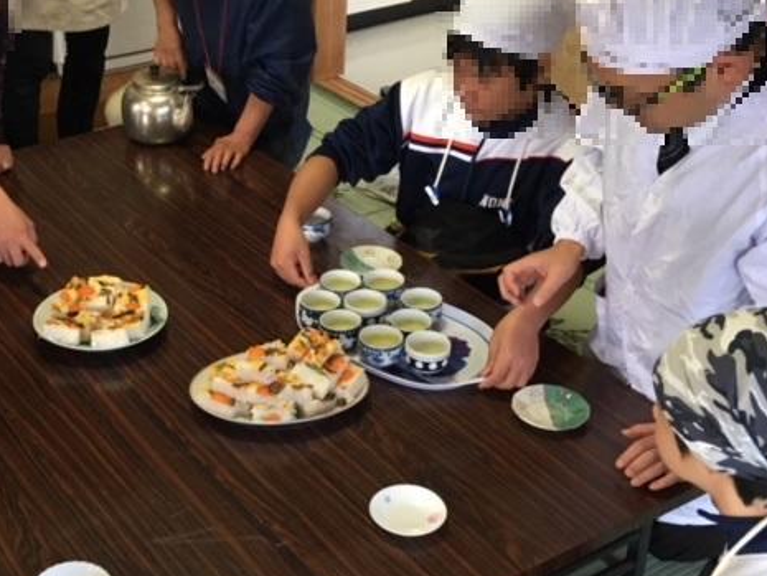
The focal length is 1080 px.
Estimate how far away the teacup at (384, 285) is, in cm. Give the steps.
Edges: (364, 273), (400, 293)
True size ≈ 6.8 cm
Apparent size = √((400 - 364)² + (293 - 273)²) = 41 px
Depth = focal length × true size / apparent size = 1080 × 6.8 / 41 = 179.1 cm
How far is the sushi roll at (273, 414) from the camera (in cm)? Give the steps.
Edges: (251, 414), (296, 412)
True size ≈ 6.2 cm
Apparent size = √((296 - 251)² + (414 - 412)²) = 45 px
Depth = focal length × true size / apparent size = 1080 × 6.2 / 45 = 148.8 cm
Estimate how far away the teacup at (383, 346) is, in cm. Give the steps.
Edges: (356, 346), (403, 346)
True size ≈ 7.0 cm
Apparent size = 403 - 356 = 47 px
Depth = focal length × true size / apparent size = 1080 × 7.0 / 47 = 160.9 cm
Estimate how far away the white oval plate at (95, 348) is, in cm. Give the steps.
Edges: (31, 324), (168, 321)
True size ≈ 21.7 cm
Apparent size = √((168 - 31)² + (324 - 321)²) = 137 px
Depth = focal length × true size / apparent size = 1080 × 21.7 / 137 = 171.1 cm
